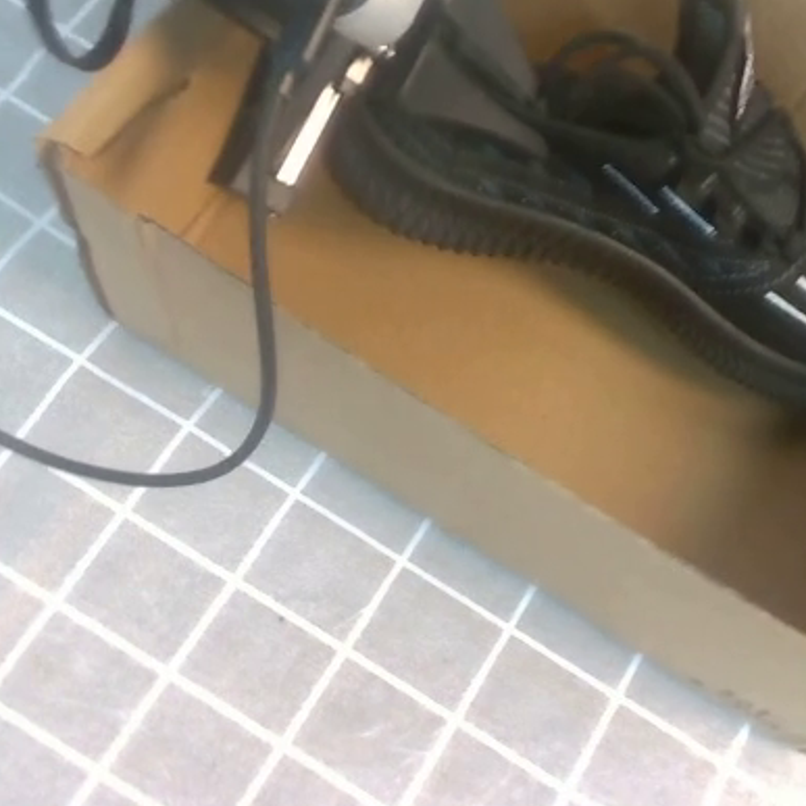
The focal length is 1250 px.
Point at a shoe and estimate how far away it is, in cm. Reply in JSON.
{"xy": [644, 167], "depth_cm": 43.9}
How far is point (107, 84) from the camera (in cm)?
38.0
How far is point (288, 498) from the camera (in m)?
0.480
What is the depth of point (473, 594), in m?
0.478
